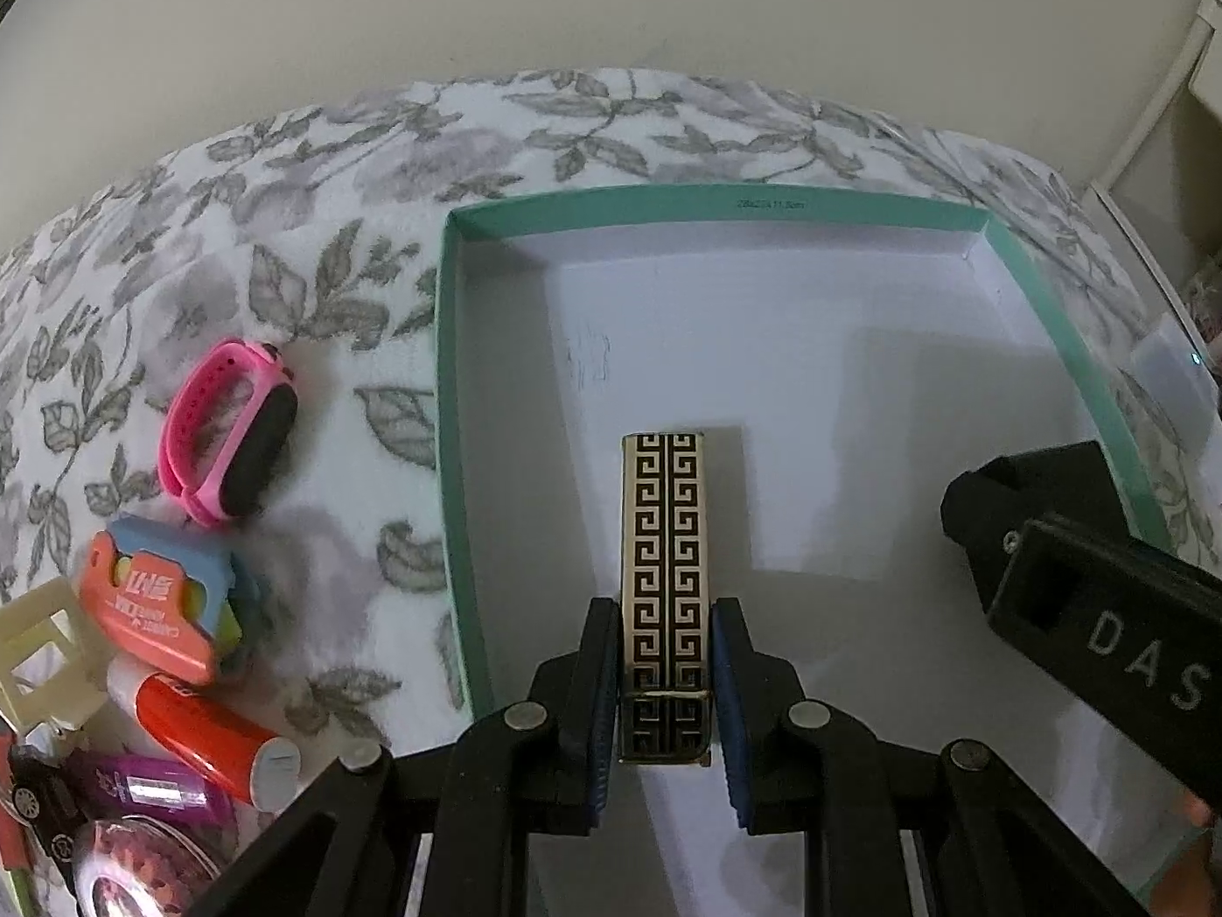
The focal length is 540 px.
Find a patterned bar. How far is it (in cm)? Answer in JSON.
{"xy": [662, 465], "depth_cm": 13.4}
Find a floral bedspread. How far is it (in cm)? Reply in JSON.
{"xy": [293, 228], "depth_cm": 18.2}
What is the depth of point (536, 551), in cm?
13.7
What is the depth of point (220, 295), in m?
0.16
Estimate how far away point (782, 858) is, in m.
0.11
